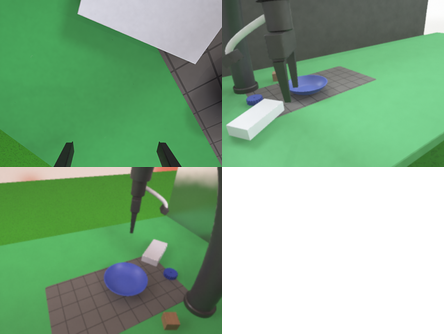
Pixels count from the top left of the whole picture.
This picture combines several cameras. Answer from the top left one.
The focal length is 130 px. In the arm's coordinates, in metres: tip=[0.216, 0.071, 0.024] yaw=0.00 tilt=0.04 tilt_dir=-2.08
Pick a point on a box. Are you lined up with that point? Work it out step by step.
Box: pixel (161, 22)
Going straight down, the gripper lands at: (113, 90)
Offset right in the image ~ 0.045 m
Offset up in the image ~ 0.100 m
Image right, in the arm's axes = (cos(yaw), sin(yaw)) = (cos(0.00), sin(0.00)) = (1.000, 0.000)
Image up, in the arm's axes = (-sin(yaw), cos(yaw)) = (0.000, 1.000)
Move = offset right * image right + offset up * image up = 0.045 * (1.000, 0.000) + 0.100 * (0.000, 1.000) = (0.045, 0.100) m
Target = tip + move = (0.216, 0.071) + (0.045, 0.100) = (0.261, 0.171) m
Length of the move = sqrt(0.045**2 + 0.100**2) = 0.110 m
Lined up (within 0.02 m)? 0.110 >= 0.02, so no
